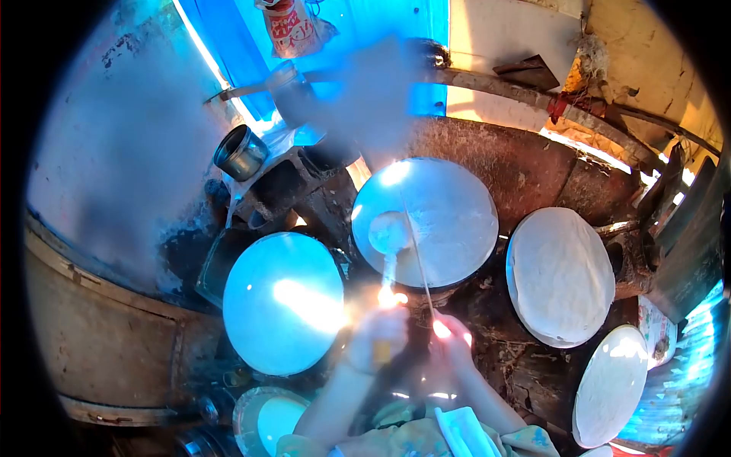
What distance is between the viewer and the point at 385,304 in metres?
0.358

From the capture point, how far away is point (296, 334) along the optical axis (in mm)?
485

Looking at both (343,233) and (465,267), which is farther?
(343,233)

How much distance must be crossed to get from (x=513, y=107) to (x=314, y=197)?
66.8cm

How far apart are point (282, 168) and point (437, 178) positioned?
46.3 centimetres

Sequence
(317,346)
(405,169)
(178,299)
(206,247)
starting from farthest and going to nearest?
1. (206,247)
2. (178,299)
3. (405,169)
4. (317,346)

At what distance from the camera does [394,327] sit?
319 millimetres

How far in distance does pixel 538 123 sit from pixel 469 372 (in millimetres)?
685

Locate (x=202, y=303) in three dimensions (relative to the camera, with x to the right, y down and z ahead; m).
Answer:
(-0.834, 0.279, 0.833)

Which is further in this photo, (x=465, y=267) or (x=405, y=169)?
(x=405, y=169)

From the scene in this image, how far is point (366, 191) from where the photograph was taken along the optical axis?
2.022ft

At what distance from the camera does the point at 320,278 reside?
526 millimetres

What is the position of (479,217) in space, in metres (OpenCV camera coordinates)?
(0.240, -0.062, 0.536)

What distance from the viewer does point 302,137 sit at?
1.658 ft

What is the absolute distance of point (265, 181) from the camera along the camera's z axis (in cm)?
64.5

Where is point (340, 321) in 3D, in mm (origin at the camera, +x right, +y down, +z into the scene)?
(-92, 173, 496)

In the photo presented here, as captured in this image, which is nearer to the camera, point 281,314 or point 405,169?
point 281,314

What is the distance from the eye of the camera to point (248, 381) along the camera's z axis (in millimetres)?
1051

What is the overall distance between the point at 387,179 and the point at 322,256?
26.5 cm

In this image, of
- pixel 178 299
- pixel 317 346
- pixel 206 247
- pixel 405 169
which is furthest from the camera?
pixel 206 247

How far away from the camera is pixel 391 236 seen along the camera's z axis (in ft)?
1.718

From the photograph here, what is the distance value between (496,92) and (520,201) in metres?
0.537

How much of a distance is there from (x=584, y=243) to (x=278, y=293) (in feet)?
2.647
